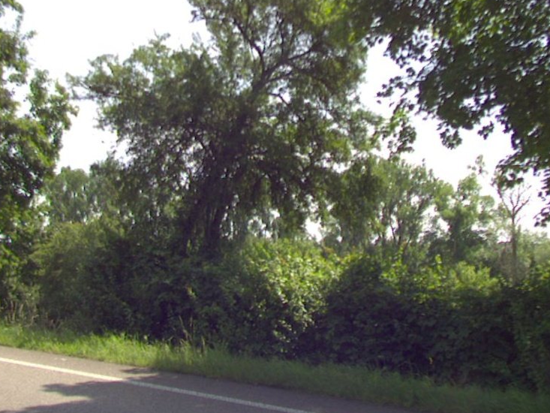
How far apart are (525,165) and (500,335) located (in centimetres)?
290

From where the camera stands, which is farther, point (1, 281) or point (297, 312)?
point (1, 281)

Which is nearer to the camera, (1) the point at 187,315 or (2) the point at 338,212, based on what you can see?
(1) the point at 187,315

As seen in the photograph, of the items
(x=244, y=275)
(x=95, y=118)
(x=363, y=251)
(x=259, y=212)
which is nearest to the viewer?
(x=363, y=251)

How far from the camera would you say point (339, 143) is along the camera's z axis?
15.1 m

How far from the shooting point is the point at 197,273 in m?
11.9

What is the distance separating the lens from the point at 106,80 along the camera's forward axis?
43.0 feet

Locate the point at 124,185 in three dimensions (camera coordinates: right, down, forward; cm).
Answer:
(-288, -38, 1407)

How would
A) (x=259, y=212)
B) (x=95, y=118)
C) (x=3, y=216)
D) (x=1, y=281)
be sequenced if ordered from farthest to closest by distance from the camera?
1. (x=1, y=281)
2. (x=3, y=216)
3. (x=259, y=212)
4. (x=95, y=118)

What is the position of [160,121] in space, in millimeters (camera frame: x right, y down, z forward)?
(-1938, -1402, 12595)

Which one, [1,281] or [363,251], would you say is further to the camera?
[1,281]

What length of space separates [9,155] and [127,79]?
19.7ft

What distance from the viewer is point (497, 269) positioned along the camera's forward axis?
9.04 m

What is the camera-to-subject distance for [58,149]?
1771cm

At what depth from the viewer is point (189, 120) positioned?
41.0ft

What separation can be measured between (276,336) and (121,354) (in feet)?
103

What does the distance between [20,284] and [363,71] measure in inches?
1477

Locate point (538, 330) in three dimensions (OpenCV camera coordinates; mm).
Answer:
(2880, 1331, 8517)

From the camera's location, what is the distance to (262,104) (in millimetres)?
14505

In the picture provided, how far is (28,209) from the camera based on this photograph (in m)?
16.8

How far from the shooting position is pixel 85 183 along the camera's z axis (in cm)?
1346

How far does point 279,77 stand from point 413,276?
4.99 m

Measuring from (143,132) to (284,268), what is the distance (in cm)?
432
